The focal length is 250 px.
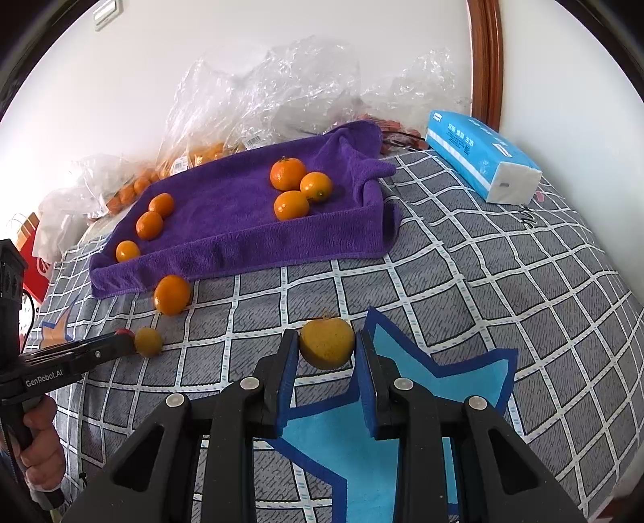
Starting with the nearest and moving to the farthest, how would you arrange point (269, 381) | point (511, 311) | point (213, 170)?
point (269, 381) → point (511, 311) → point (213, 170)

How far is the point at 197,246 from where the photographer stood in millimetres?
189

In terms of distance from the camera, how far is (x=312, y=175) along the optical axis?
242 mm

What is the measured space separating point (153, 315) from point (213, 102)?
38.7cm

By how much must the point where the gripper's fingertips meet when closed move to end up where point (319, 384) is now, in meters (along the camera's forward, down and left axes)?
(0.009, 0.029, 0.006)

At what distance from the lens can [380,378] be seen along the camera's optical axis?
0.079 meters

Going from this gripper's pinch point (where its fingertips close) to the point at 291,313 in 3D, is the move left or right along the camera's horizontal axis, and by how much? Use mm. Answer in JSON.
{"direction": "left", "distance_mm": 26}

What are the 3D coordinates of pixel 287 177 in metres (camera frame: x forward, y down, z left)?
(0.261, -0.109, 0.044)

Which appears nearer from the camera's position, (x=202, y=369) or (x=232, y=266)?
(x=202, y=369)

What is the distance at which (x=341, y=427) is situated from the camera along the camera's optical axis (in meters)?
0.116

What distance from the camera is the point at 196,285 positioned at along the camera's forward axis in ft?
0.679

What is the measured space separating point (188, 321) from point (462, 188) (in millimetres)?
300

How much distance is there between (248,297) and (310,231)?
0.237ft

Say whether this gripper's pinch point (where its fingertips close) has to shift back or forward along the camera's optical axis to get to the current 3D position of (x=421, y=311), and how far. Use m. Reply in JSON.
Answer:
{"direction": "forward", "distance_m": 0.029}

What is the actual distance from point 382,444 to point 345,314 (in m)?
0.090

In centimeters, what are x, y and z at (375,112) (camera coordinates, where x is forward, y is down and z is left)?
(36.4, -28.6, -8.6)

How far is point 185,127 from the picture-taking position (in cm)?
35.1

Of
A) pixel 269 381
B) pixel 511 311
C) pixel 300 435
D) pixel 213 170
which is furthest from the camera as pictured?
pixel 213 170

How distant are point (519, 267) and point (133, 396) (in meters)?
0.335

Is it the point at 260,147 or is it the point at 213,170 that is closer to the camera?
the point at 213,170

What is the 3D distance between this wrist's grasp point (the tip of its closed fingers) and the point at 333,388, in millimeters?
31

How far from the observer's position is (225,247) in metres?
0.191

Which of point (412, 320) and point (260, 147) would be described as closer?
point (412, 320)

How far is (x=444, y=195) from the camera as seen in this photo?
0.230 meters

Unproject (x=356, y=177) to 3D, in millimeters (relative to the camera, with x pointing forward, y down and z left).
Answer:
(227, -94, -29)

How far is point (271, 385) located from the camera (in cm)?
7.4

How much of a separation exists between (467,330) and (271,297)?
144mm
